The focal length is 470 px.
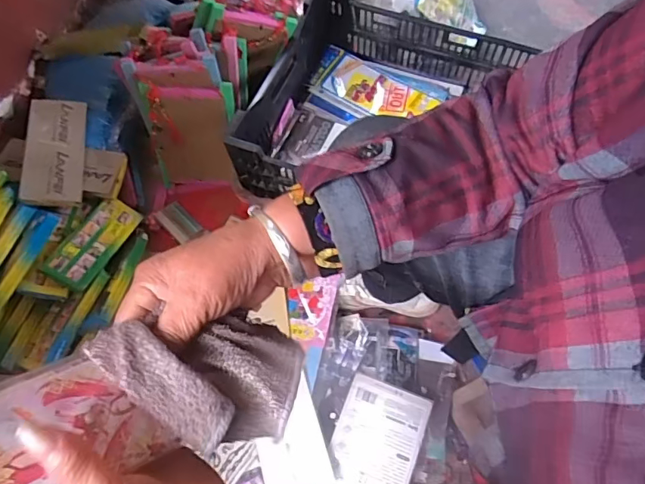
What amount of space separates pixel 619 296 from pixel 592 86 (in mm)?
119

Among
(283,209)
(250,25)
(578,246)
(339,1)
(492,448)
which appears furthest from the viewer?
(339,1)

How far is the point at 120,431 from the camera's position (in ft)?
0.879

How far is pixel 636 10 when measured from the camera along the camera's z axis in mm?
260

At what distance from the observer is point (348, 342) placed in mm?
788

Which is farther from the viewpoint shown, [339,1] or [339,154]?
[339,1]

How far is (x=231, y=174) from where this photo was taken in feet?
3.009

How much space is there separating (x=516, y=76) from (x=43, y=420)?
35.3 centimetres

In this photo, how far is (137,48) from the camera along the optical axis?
0.835m

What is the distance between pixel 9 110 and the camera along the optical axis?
869 mm

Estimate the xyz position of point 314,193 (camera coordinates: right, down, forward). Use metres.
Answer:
(-0.005, -0.032, 0.311)

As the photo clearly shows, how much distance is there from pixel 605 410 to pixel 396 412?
50.8 centimetres

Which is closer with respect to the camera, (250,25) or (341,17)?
(250,25)

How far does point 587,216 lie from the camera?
10.06 inches

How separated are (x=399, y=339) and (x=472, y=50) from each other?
1.838ft

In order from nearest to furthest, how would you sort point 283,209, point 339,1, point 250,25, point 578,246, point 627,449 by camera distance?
point 627,449 → point 578,246 → point 283,209 → point 250,25 → point 339,1

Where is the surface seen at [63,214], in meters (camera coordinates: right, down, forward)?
(-0.443, -0.047, 0.809)

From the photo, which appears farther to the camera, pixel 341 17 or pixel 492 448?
pixel 341 17

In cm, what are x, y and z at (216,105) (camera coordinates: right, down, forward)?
(-18.3, -23.6, 81.6)

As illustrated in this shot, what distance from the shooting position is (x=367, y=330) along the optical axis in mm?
801

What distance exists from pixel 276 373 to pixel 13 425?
0.456 feet

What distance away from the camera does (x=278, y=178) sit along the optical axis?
2.738 feet

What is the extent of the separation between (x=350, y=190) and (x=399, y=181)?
0.034 m
